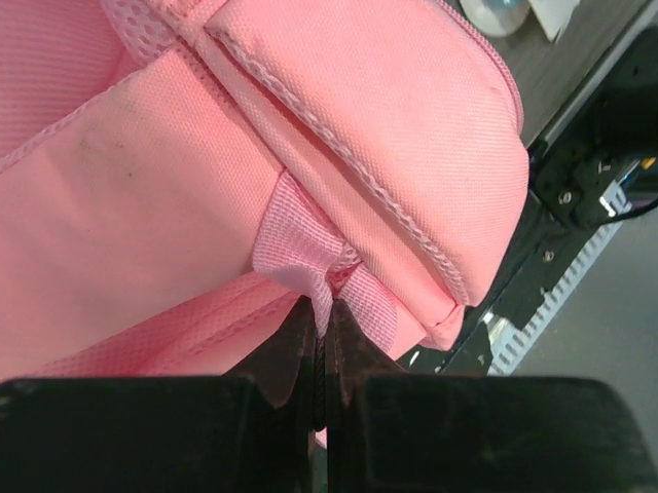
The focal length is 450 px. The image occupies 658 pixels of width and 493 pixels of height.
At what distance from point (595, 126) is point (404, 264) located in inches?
13.67

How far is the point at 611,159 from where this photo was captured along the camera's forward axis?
0.40 meters

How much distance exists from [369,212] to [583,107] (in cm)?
35.7

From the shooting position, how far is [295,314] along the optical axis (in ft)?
0.39

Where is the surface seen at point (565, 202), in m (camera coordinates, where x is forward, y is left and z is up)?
(0.401, -0.215, 0.040)

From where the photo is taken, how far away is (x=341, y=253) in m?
0.14

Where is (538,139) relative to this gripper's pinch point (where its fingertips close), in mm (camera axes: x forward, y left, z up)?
(247, -191, 115)

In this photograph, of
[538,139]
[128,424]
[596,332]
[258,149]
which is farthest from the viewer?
[596,332]

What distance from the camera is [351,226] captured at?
14.2 centimetres

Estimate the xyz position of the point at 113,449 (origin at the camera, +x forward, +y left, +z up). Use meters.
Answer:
(0.030, 0.015, -0.014)

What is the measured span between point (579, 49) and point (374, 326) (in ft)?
1.27

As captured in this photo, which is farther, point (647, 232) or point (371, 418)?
point (647, 232)

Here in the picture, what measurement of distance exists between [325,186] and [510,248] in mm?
310

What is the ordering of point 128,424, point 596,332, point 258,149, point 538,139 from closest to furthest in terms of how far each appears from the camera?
1. point 128,424
2. point 258,149
3. point 538,139
4. point 596,332

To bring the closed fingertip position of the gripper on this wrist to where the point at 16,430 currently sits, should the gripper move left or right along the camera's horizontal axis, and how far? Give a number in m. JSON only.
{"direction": "left", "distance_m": 0.018}

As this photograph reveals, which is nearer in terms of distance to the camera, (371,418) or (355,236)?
(371,418)

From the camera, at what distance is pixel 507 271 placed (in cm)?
40.1

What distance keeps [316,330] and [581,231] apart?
397mm

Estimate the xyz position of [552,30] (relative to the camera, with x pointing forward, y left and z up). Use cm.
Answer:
(34.9, -17.7, 17.1)

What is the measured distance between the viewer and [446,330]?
0.522ft

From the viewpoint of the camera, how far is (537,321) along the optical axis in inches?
16.48

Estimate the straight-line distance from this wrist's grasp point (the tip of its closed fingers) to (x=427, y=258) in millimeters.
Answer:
40

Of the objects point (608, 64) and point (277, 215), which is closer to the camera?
point (277, 215)

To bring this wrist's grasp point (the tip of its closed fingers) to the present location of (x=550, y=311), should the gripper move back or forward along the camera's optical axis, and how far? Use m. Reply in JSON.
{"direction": "forward", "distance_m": 0.274}

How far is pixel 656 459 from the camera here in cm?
50.0

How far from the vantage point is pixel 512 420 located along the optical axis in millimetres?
32

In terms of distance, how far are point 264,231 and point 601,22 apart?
16.64 inches
